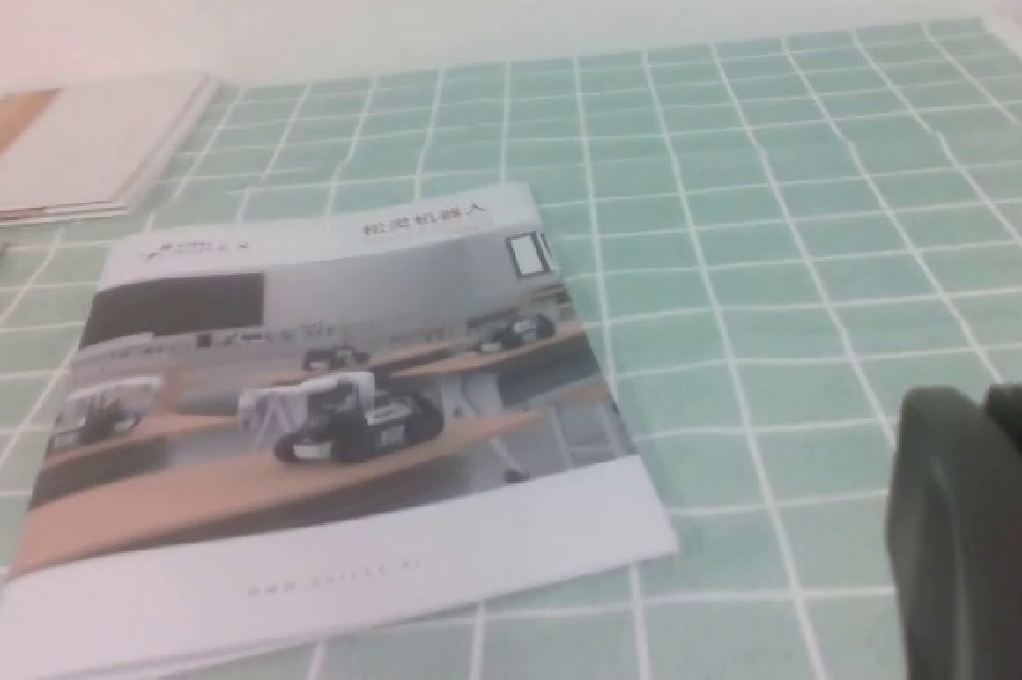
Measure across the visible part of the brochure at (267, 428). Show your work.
True size ~ 21.2 cm
Edges: (38, 480), (593, 355)
Apparent size = sqrt((593 - 38)**2 + (480 - 355)**2) = 569 px
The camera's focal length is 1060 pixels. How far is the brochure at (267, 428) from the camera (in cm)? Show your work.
Depth = focal length * true size / apparent size = 1060 * 21.2 / 569 = 39.5 cm
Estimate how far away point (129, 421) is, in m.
0.418
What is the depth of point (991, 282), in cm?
46.1
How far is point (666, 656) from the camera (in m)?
0.306
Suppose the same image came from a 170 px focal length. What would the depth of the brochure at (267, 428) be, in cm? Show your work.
Depth = focal length * true size / apparent size = 170 * 21.2 / 569 = 6.3 cm
